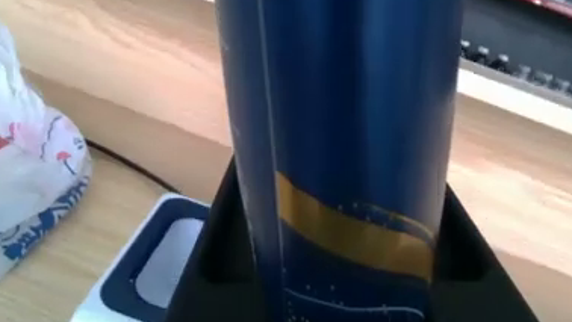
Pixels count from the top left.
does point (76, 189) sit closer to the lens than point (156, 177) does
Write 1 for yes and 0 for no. 1
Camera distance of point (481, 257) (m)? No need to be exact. It's about 0.08 m away.
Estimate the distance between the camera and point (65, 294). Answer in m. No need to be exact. That's 0.25 m.
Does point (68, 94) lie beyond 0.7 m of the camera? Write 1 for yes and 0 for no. 0
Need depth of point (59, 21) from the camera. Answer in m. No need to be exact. The depth is 0.51 m.
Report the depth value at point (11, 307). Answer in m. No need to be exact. Estimated at 0.24 m.
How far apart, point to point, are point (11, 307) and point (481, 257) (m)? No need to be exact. Roughly 0.23 m.
